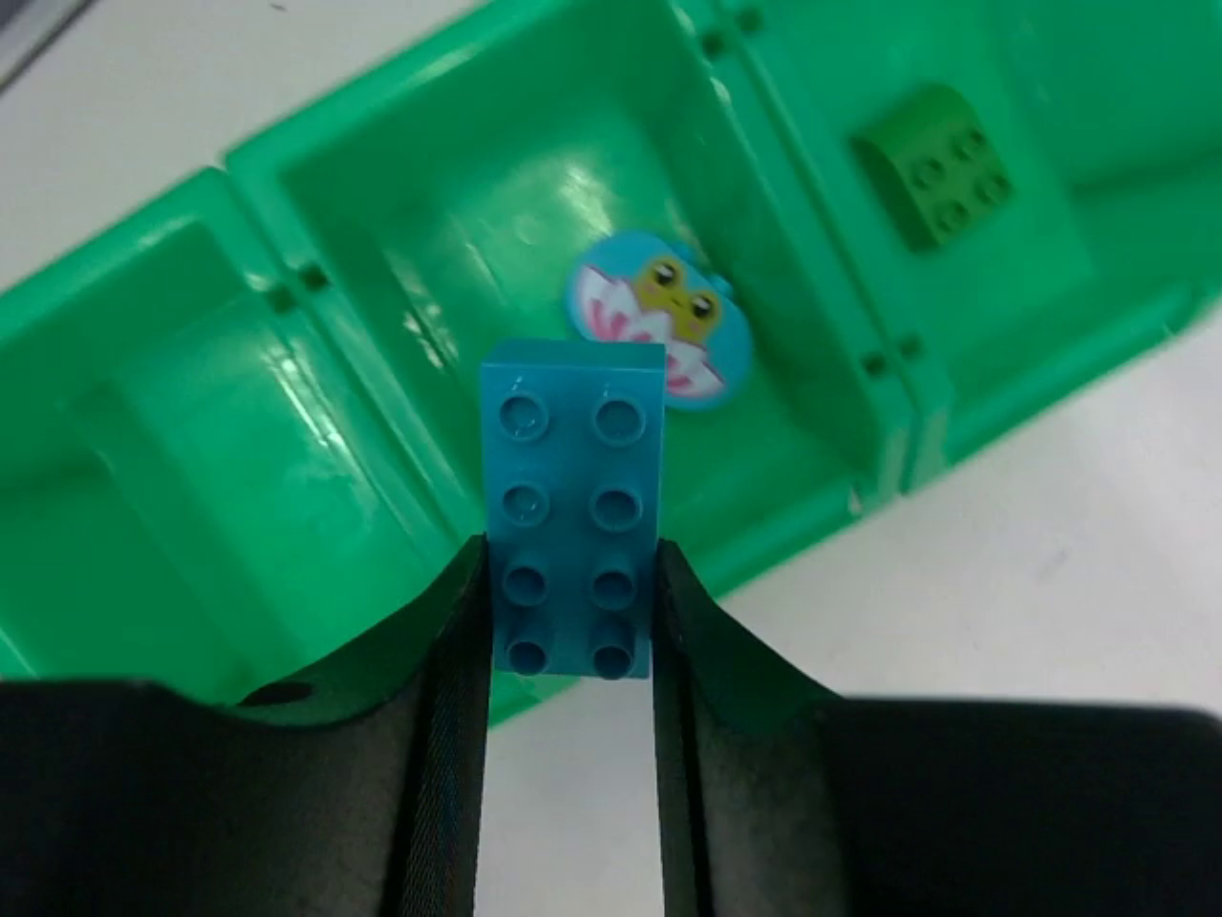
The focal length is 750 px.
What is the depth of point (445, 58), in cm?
17.4
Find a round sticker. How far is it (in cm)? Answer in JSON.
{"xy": [653, 316], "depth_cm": 22.7}
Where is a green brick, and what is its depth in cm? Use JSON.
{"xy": [934, 169], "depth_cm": 24.0}
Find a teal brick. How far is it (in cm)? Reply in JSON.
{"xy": [569, 509], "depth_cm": 13.0}
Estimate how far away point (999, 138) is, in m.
0.257
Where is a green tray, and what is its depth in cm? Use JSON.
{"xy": [210, 440], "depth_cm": 25.9}
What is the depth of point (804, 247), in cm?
18.6
